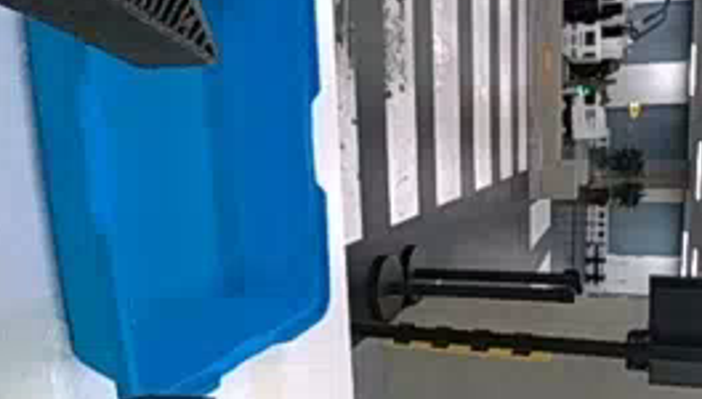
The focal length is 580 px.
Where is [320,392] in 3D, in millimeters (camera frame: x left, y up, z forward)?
(34, -226, 670)

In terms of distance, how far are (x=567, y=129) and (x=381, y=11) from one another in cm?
684.1

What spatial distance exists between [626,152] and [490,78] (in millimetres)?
7883

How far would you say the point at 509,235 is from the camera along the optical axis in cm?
551.4

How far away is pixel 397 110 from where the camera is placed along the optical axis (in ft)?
9.484

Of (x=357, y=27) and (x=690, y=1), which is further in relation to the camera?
(x=690, y=1)

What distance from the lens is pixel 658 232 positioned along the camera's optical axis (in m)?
11.116

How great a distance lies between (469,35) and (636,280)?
935.4 centimetres

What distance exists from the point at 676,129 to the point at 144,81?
12.285 metres

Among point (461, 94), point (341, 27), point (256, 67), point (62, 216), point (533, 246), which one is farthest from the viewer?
point (533, 246)

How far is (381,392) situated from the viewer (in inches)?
107.25

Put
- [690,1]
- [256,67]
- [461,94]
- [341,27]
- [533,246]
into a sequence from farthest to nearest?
1. [690,1]
2. [533,246]
3. [461,94]
4. [341,27]
5. [256,67]

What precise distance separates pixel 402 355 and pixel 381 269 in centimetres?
43.1

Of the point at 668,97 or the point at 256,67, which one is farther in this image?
the point at 668,97

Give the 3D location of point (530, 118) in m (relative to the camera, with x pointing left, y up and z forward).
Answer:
(-2.152, 0.972, 6.730)

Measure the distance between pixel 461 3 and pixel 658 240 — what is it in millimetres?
9400

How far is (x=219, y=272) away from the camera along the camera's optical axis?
521 mm

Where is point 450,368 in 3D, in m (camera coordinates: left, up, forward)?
(-0.467, -0.789, 2.611)

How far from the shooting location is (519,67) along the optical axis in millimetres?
5922

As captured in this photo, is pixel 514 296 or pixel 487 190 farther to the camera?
pixel 487 190

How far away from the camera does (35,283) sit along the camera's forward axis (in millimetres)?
369

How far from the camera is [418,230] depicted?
3.213 m

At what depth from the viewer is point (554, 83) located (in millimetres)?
7135
